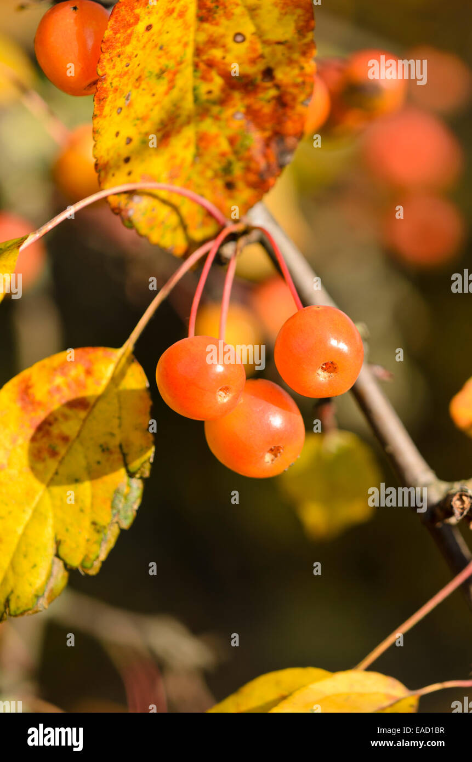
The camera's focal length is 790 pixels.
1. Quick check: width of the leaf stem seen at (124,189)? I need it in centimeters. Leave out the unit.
0.1
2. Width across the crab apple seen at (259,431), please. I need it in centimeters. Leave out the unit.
1.3
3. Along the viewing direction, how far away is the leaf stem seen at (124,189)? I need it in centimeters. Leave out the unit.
11.1
